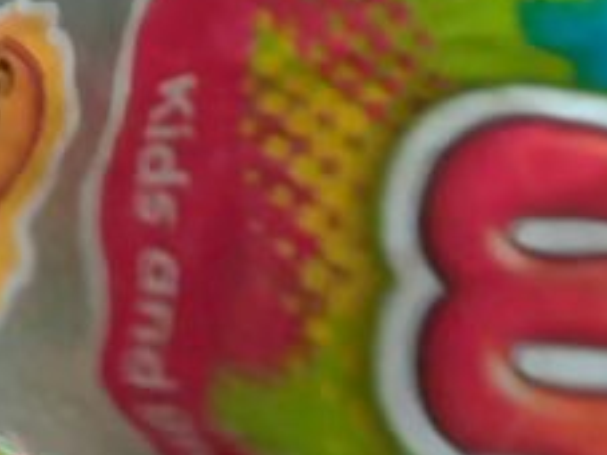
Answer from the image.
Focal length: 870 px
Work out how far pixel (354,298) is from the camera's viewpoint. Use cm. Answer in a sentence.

The photo places pixel (354,298) at a depth of 7.1 centimeters.

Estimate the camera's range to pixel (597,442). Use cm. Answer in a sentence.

The depth of pixel (597,442) is 6.3 centimeters.

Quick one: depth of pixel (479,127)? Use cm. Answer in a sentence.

The camera is separated from pixel (479,127) by 7.5 centimeters.

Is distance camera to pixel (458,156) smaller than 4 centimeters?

no

